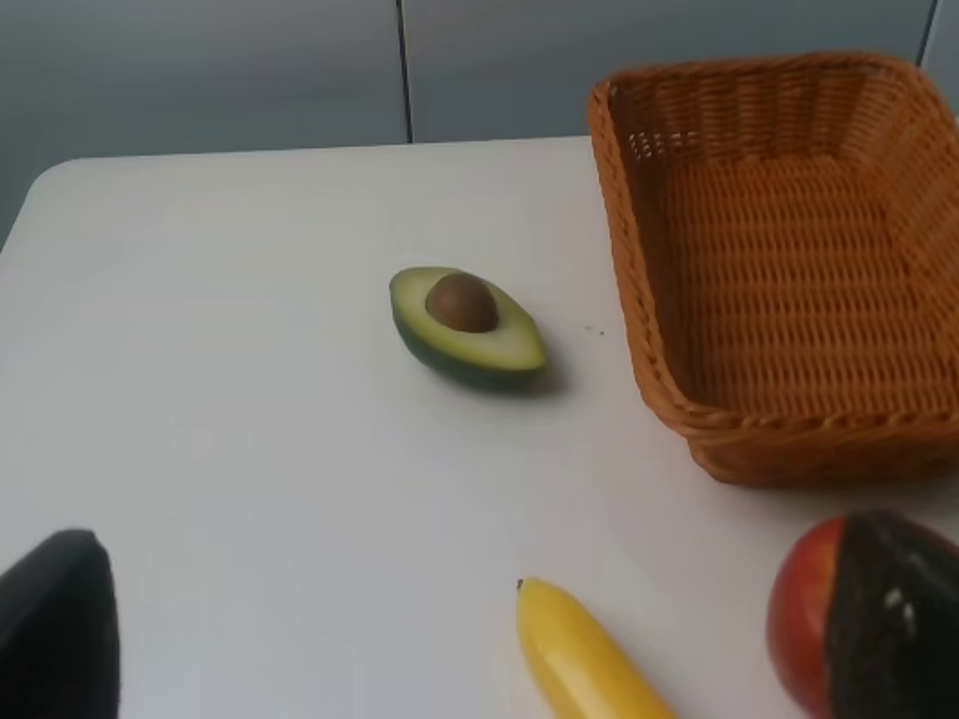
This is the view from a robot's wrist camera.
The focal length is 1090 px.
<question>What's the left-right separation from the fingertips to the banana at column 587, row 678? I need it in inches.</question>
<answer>2.1 inches right.</answer>
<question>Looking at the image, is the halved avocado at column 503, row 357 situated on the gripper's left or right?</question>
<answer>Right.</answer>
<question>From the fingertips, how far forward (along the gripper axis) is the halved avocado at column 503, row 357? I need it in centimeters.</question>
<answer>38.7 centimeters.</answer>
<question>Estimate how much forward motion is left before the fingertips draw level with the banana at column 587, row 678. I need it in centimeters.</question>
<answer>22.0 centimeters.</answer>
